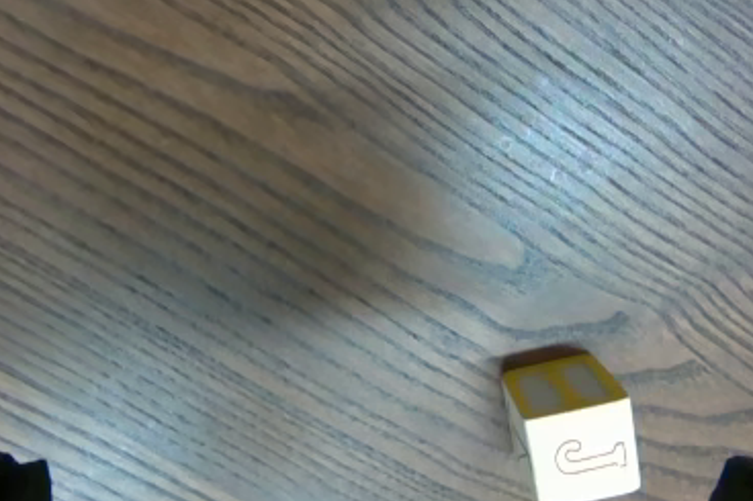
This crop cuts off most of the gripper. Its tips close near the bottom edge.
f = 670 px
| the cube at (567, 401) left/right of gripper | right |
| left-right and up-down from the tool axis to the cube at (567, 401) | 60 mm right, then 45 mm down |
